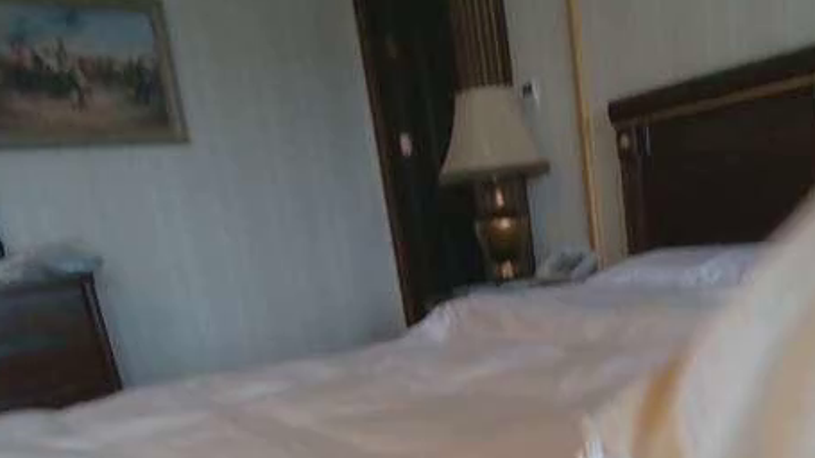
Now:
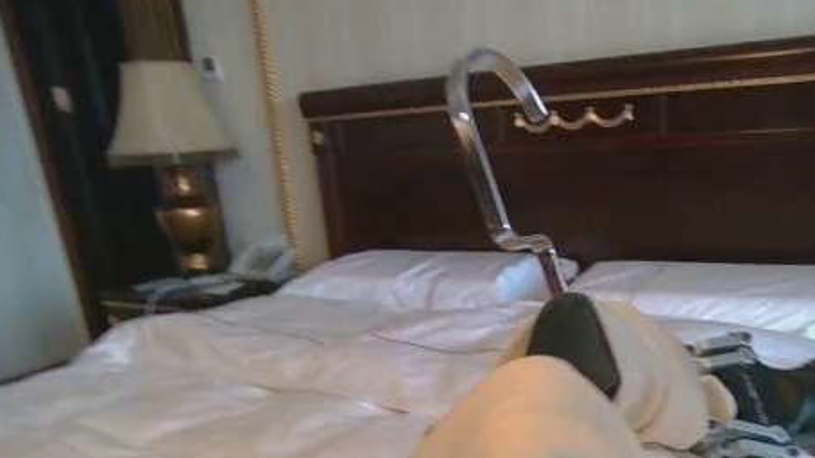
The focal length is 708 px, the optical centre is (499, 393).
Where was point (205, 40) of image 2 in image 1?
[524, 71]
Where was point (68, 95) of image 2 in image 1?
[411, 141]
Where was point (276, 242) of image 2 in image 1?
[579, 248]
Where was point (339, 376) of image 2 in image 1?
[642, 332]
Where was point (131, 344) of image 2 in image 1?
[448, 322]
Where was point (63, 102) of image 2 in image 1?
[406, 147]
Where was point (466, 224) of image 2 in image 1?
[778, 216]
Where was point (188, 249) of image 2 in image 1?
[500, 258]
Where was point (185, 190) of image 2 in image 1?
[500, 203]
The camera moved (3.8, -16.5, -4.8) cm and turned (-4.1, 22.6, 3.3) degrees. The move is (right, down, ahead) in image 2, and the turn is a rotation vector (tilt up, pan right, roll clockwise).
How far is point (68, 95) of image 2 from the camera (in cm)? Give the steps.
In image 1: (411, 141)
Lens distortion: small
With the camera's turn undone = (411, 141) rotated by (4.1, -22.6, -3.3) degrees = (67, 54)
Parallax in y = 54 - 95 = -41 px
Pixels from centre = 54 - 393 = -339 px
Depth = (focal length × move down - pixels from centre × move ahead) / parallax = (708 × (-16.5) - (-339) × (-4.8)) / (-41) = (-11682 - 1627.2) / (-41) = -13309.2 / (-41) = 324.6 cm
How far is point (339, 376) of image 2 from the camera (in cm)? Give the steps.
In image 1: (642, 332)
Lens distortion: small
With the camera's turn undone = (642, 332) rotated by (4.1, -22.6, -3.3) degrees = (354, 280)
Parallax in y = 280 - 376 = -96 px
Pixels from centre = 280 - 393 = -113 px
Depth = (focal length × move down - pixels from centre × move ahead) / parallax = (708 × (-16.5) - (-113) × (-4.8)) / (-96) = (-11682 - 542.4) / (-96) = -12224.4 / (-96) = 127.3 cm
